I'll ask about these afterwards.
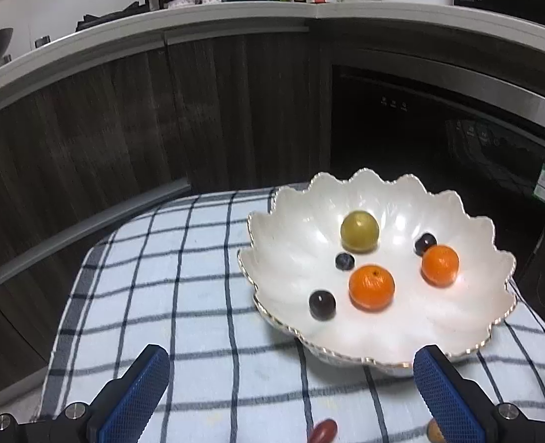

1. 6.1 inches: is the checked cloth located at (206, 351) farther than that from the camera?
yes
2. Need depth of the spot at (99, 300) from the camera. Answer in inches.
It's roughly 13.0 inches from the lens.
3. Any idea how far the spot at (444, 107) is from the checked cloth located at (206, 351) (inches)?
Around 23.0 inches, point to point.
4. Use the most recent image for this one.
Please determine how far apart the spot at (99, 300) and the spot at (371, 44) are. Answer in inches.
Straight line: 28.3 inches.
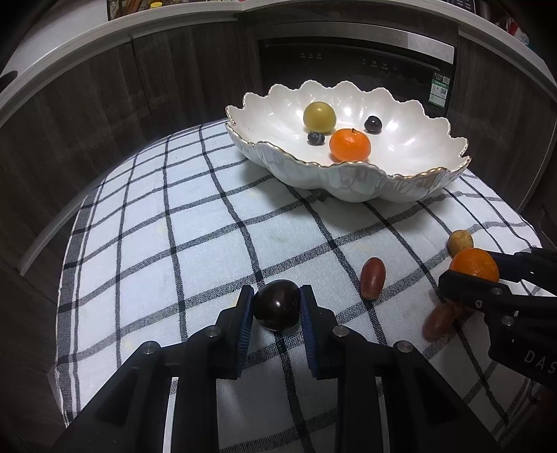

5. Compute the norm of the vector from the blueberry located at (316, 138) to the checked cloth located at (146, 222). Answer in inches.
The distance is about 8.9 inches.
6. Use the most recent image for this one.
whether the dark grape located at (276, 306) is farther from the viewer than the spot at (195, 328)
no
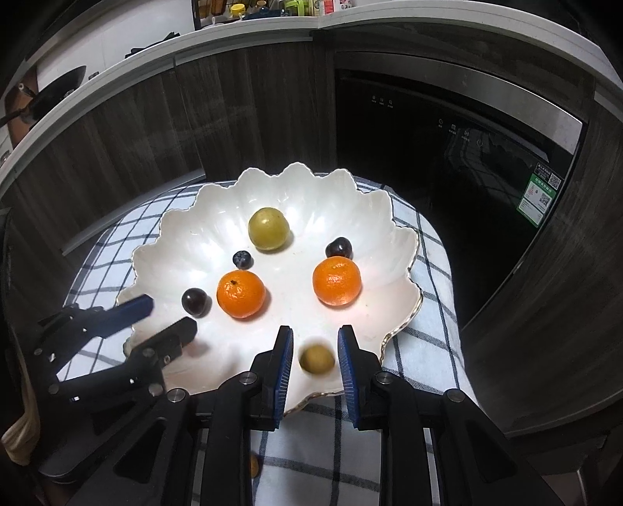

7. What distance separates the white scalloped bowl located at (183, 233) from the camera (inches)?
10.6 inches.
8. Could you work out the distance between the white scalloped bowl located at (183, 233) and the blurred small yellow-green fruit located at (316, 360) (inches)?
That's roughly 8.9 inches.
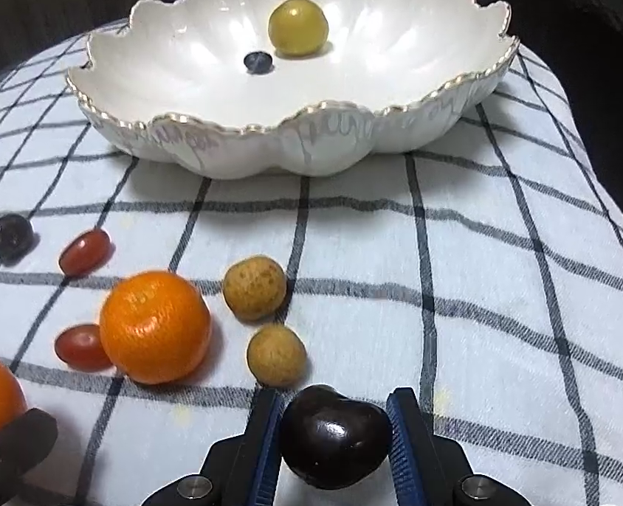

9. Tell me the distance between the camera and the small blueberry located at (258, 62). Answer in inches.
I'd estimate 12.7 inches.
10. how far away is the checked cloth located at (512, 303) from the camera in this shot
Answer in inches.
Depth: 7.1 inches.
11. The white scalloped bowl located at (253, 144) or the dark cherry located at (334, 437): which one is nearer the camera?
Looks like the dark cherry.
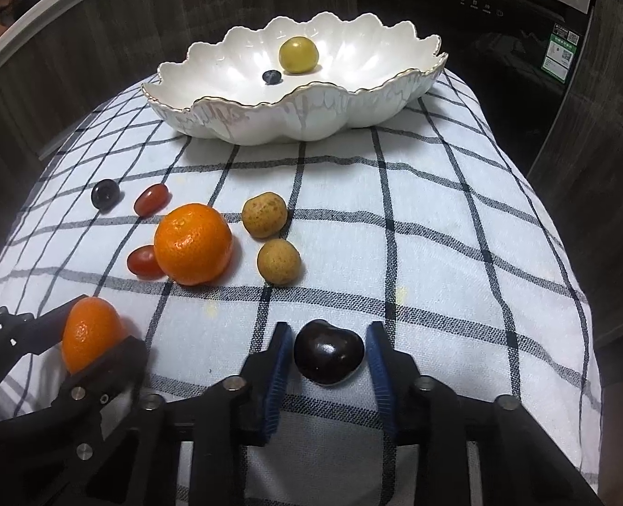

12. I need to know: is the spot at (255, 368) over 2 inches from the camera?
yes
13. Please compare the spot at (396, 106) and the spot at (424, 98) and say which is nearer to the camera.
The spot at (396, 106) is closer to the camera.
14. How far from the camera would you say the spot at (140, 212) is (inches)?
7.3 inches or so.
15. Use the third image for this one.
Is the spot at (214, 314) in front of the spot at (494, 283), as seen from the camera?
yes
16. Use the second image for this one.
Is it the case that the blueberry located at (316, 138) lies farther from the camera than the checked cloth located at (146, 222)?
yes
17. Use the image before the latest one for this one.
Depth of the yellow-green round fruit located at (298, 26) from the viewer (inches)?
I'd say 12.7 inches.
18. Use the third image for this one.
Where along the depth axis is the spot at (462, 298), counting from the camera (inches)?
Estimated at 17.9 inches.
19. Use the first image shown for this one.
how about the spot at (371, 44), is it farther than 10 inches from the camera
yes
